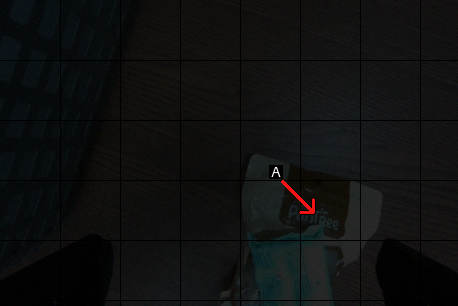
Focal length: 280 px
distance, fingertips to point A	20 cm
